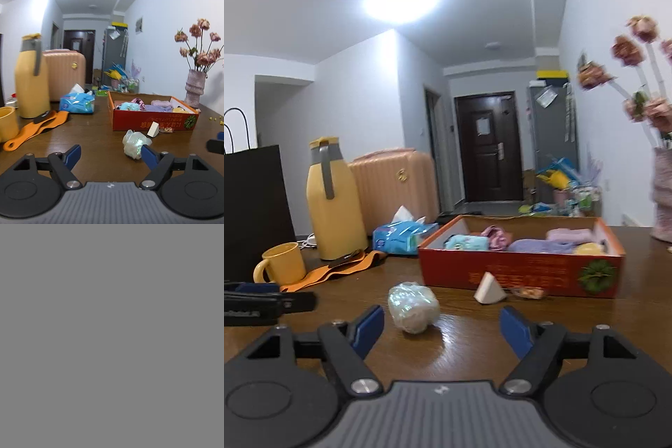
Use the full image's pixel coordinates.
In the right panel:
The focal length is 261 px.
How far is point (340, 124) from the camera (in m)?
2.904
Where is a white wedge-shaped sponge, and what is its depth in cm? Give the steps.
Pixel: (489, 294)
Edges: (475, 299), (498, 283)
Apparent span = sqrt((498 - 475)**2 + (299 - 283)**2) = 28 px
Real span ~ 4.2 cm
Distance from the camera = focal length * real span / apparent span = 261 * 4.2 / 28 = 39.1 cm
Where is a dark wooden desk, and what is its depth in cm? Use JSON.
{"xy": [652, 276], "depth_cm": 35.8}
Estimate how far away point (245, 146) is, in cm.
205.2
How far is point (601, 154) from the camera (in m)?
1.713
